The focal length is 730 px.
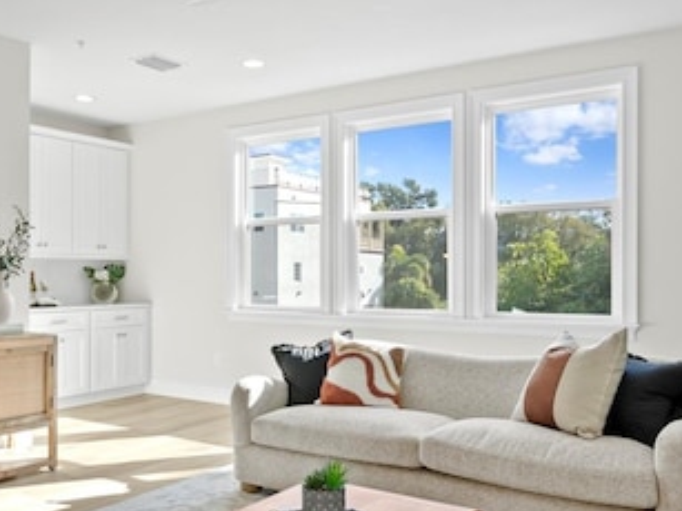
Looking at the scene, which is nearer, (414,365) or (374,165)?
(414,365)

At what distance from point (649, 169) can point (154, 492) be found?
11.4 feet

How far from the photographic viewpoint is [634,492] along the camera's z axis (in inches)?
111

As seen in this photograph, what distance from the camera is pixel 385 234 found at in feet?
18.8

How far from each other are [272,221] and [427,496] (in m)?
3.38

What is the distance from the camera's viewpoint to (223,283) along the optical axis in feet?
21.0

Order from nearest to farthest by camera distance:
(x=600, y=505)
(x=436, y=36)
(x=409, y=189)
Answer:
(x=600, y=505) → (x=436, y=36) → (x=409, y=189)

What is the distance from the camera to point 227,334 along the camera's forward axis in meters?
6.36

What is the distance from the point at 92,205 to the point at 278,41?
282 cm

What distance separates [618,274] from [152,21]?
3260 mm

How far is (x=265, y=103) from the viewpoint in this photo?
20.3 feet

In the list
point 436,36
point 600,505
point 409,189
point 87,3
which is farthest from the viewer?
point 409,189

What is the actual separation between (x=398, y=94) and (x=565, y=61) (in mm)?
1210

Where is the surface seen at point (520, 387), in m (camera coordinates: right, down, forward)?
(0.88, 0.65, 3.71)

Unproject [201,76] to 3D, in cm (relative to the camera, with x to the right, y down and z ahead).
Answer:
(-105, -133, 539)

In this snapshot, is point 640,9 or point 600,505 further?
point 640,9

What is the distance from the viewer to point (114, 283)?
6857mm

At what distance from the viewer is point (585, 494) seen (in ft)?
9.52

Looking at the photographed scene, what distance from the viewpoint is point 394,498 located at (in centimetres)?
245

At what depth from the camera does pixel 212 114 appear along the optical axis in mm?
6491

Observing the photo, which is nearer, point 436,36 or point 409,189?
point 436,36

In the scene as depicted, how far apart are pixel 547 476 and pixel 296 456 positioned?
48.7 inches

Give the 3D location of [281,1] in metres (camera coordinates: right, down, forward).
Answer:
(-0.33, -1.37, 3.94)
